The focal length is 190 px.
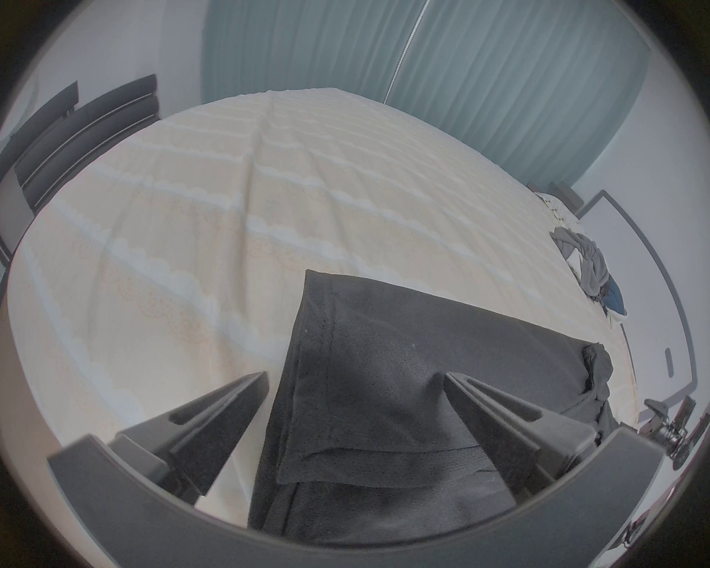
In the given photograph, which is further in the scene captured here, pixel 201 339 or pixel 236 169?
pixel 236 169

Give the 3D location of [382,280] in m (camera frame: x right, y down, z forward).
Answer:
(0.021, -0.003, 0.140)

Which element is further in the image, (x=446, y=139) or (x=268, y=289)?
(x=446, y=139)

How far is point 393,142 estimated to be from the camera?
0.344m

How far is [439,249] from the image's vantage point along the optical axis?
181 mm

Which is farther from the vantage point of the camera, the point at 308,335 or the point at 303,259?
the point at 303,259

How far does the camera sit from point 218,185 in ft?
0.469

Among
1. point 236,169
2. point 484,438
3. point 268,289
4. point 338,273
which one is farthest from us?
point 236,169

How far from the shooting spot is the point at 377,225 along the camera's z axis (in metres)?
0.172

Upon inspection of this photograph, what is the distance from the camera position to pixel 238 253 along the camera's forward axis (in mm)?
117

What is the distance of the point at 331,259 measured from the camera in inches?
5.37

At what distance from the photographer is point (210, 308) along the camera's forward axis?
0.305 ft

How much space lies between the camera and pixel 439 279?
0.523ft

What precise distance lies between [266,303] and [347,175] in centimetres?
17.6

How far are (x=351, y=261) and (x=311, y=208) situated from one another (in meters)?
0.063

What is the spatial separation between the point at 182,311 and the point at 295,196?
129mm

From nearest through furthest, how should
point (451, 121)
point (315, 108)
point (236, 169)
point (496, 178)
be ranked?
point (236, 169), point (315, 108), point (496, 178), point (451, 121)

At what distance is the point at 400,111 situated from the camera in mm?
808

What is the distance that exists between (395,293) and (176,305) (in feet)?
0.453

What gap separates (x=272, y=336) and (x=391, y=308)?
0.075 metres

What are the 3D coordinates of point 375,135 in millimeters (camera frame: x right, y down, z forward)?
(45, -310, 337)

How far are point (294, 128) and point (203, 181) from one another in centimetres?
20.4

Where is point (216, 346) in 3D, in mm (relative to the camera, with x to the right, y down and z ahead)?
(-71, 32, 84)
